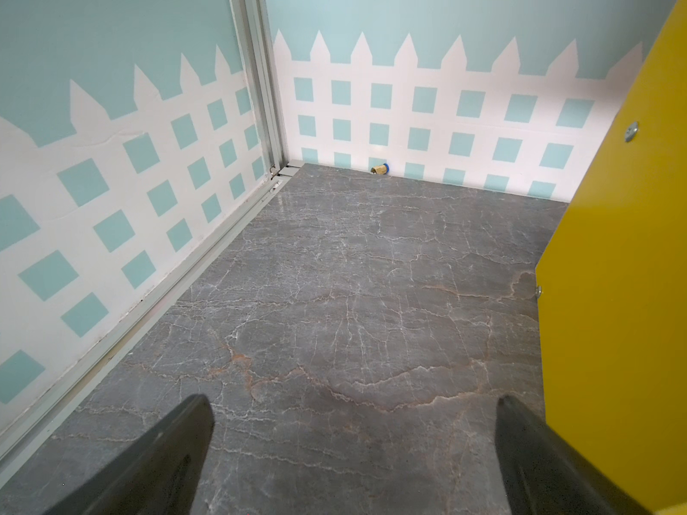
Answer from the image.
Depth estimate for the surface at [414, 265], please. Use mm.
290 mm
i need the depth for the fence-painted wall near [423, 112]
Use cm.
39.2 cm
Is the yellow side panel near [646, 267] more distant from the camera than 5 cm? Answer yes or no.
Yes
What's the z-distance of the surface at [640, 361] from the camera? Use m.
0.106 m
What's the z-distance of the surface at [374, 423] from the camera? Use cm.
19.0 cm
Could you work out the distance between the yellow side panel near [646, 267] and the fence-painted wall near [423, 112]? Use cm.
33.9 cm
